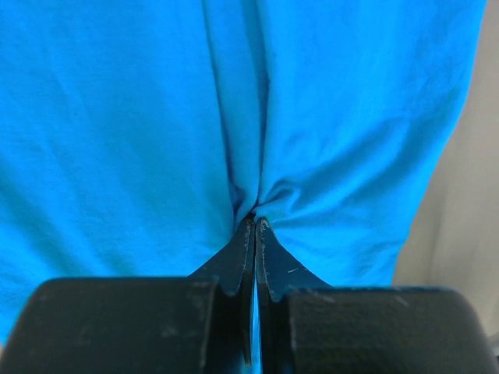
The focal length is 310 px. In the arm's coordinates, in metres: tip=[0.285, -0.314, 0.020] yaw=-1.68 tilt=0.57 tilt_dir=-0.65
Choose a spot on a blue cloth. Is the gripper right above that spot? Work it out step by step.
Blue cloth: pixel (257, 204)
Where the gripper would land: (253, 223)
Error right in the image ~ 0.003 m
Error up in the image ~ 0.009 m
Image right, in the arm's axes = (cos(yaw), sin(yaw)) = (cos(-1.68), sin(-1.68)) = (-0.109, -0.994)
Image up, in the arm's axes = (-sin(yaw), cos(yaw)) = (0.994, -0.109)
Move = error right * image right + error up * image up = 0.003 * (-0.109, -0.994) + 0.009 * (0.994, -0.109) = (0.009, -0.004) m
New position = tip + move = (0.285, -0.314) + (0.009, -0.004) = (0.294, -0.318) m
Distance to move = sqrt(0.009**2 + (-0.004)**2) = 0.010 m
Lined up (within 0.02 m)? 0.010 < 0.02, so yes
